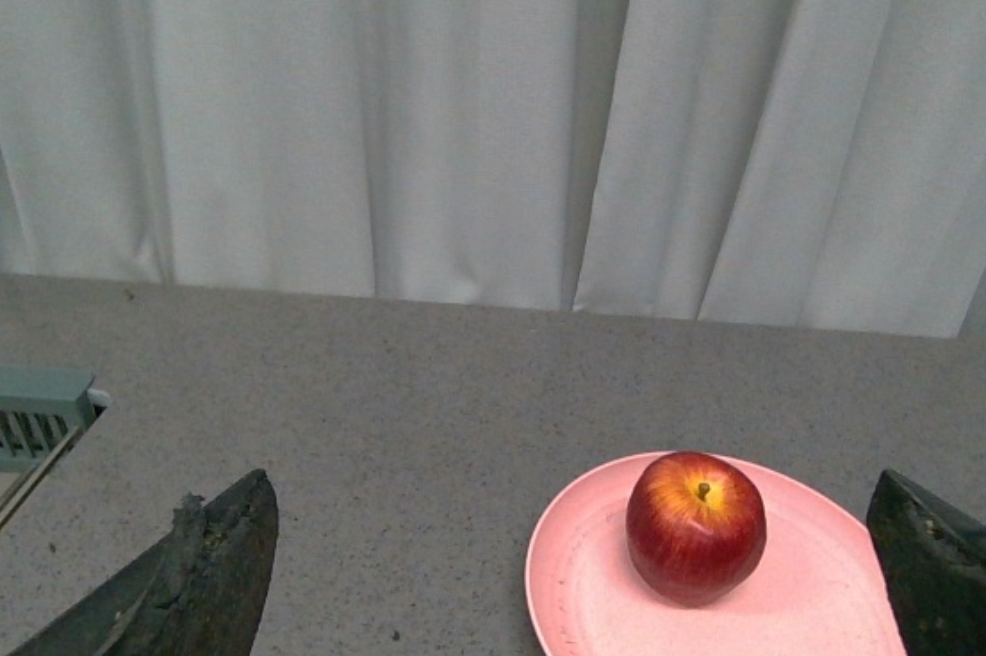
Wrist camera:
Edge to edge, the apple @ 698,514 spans 7.6 centimeters.
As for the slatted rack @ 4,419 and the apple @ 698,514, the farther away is the slatted rack.
